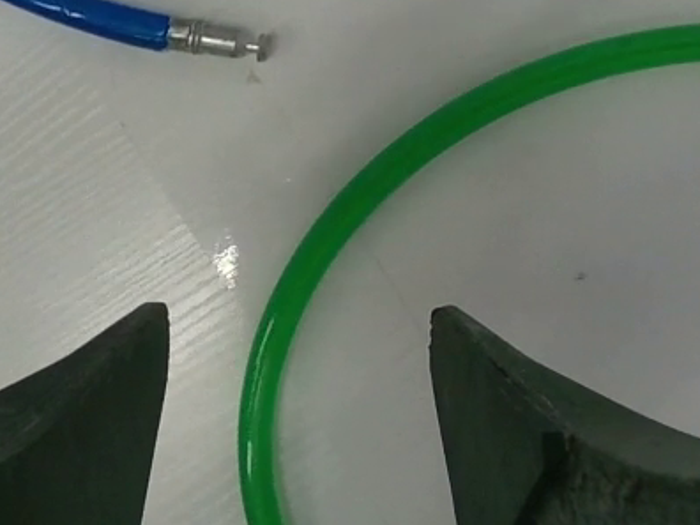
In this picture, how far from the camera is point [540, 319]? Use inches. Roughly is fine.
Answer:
10 in
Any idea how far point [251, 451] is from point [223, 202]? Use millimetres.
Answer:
86 mm
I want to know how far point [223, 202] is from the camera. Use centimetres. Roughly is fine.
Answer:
23 cm
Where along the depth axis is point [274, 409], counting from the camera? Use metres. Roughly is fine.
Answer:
0.24 m
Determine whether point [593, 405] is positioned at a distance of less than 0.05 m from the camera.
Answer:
no
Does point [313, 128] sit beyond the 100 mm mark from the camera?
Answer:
yes
